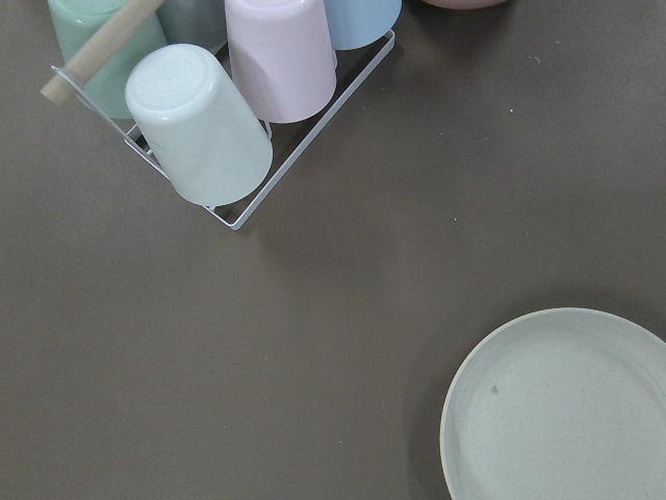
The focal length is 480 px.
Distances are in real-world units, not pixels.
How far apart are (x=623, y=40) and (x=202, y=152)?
389 mm

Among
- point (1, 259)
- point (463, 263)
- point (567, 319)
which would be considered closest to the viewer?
point (567, 319)

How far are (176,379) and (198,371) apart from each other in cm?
1.9

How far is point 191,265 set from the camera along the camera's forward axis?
41.5 centimetres

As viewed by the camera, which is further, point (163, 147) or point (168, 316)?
point (168, 316)

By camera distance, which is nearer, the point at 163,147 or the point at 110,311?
the point at 163,147

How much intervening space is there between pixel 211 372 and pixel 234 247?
105mm

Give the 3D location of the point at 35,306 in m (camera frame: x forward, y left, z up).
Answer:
(0.417, 0.257, -0.047)

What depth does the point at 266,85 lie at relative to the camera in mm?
317

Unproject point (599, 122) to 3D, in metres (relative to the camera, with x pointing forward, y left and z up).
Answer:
(0.417, -0.230, 0.113)

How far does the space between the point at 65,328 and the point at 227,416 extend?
160mm

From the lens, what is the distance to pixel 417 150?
42.3 cm

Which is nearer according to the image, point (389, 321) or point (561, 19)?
point (389, 321)

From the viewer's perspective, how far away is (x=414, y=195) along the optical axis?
1.363 feet

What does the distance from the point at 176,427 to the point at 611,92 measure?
465 mm

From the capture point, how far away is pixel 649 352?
360 millimetres

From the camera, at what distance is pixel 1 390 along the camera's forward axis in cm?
40.5

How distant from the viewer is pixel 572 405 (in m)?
0.370

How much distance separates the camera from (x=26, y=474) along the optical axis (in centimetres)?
39.1

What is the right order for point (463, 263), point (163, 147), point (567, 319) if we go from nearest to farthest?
point (163, 147)
point (567, 319)
point (463, 263)

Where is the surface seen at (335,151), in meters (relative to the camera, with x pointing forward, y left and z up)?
(0.427, -0.002, 0.089)

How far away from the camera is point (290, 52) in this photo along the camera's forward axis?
299 mm

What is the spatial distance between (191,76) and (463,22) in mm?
288
